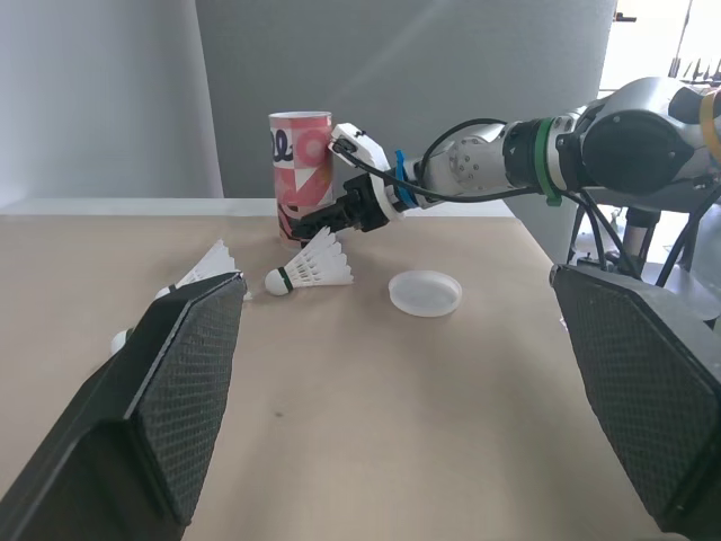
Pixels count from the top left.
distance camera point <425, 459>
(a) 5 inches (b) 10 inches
(b)
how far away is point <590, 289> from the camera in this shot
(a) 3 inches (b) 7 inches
(a)
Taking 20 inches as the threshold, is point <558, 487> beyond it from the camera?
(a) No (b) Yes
(a)
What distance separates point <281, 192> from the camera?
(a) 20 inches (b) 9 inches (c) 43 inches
(a)
